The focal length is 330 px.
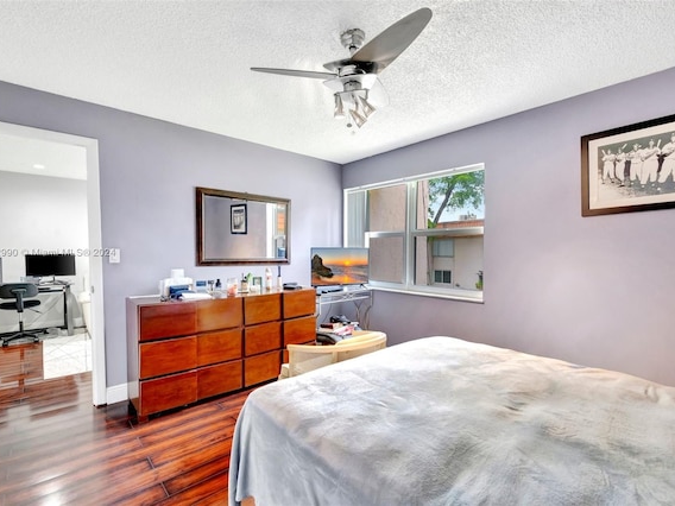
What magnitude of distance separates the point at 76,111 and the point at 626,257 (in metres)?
4.34

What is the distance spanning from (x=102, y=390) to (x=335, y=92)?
300 cm

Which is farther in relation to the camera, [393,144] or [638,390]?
[393,144]

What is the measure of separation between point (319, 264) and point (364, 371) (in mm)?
2355

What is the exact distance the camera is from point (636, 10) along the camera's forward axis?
63.5 inches

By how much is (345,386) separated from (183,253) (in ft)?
7.94

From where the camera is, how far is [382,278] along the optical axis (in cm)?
427

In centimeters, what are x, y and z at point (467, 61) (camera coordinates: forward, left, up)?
(207, -83, 122)

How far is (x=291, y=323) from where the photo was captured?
3325mm

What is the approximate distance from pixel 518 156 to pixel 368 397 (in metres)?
2.54

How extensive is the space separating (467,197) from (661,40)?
1.76 meters

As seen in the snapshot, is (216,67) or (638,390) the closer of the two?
(638,390)

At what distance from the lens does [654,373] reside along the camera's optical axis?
220 centimetres

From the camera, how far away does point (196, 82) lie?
7.76 feet

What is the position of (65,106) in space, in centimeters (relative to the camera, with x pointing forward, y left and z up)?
(263, 215, 116)

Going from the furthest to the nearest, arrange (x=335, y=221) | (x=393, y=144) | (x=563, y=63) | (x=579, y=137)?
1. (x=335, y=221)
2. (x=393, y=144)
3. (x=579, y=137)
4. (x=563, y=63)

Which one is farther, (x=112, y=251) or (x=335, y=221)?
(x=335, y=221)

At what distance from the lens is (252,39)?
1882mm

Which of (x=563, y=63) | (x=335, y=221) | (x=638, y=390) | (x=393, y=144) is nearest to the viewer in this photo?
(x=638, y=390)

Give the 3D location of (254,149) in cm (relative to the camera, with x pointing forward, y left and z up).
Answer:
(370, 93, 117)

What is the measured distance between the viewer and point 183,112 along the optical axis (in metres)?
2.88

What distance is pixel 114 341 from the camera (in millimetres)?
2866

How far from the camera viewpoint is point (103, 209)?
2.79 meters
